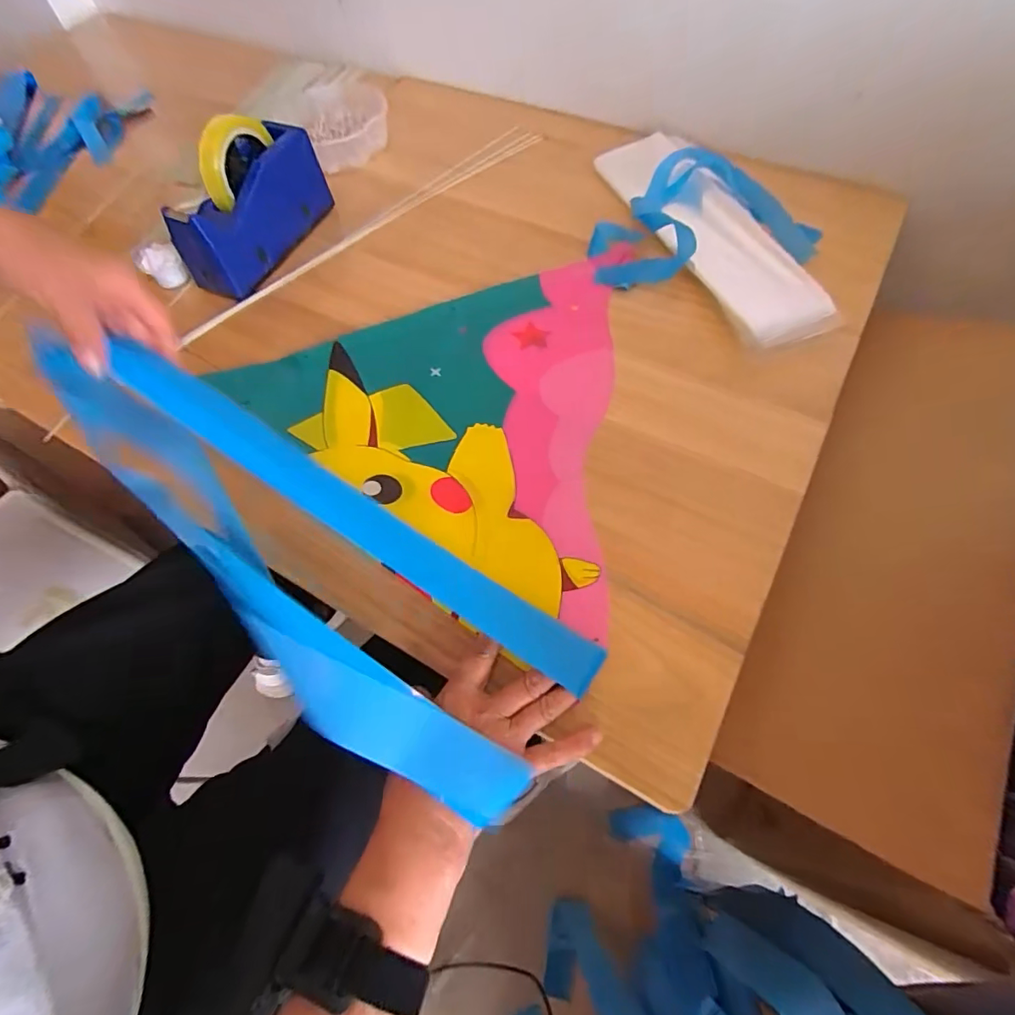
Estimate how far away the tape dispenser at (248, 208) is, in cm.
59.6
